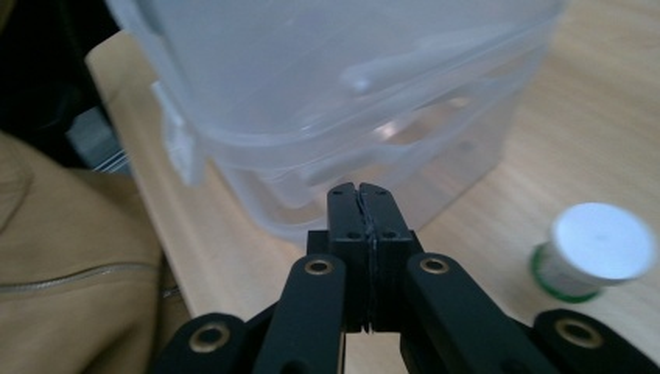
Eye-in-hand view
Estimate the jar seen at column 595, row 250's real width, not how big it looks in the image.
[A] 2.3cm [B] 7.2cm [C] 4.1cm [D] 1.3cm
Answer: C
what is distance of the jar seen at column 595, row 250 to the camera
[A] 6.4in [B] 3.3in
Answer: A
